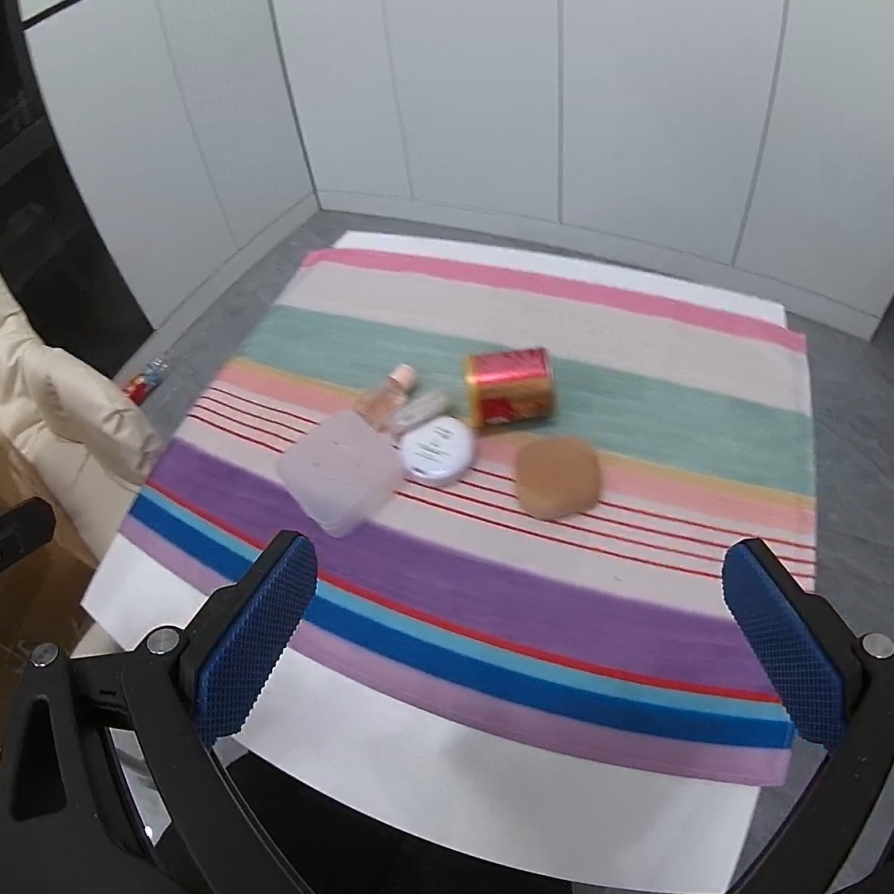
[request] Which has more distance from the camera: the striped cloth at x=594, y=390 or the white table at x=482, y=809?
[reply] The striped cloth is the farther one.
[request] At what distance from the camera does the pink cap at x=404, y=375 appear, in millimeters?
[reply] Estimated at 399 millimeters.
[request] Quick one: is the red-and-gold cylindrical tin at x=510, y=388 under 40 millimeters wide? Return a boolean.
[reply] false
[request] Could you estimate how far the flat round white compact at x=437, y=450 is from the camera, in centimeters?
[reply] I'd say 35.8 centimeters.
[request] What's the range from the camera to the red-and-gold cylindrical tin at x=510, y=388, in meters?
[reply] 0.354 meters or so.
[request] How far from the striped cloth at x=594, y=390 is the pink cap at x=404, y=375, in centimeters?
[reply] The distance is about 16.0 centimeters.
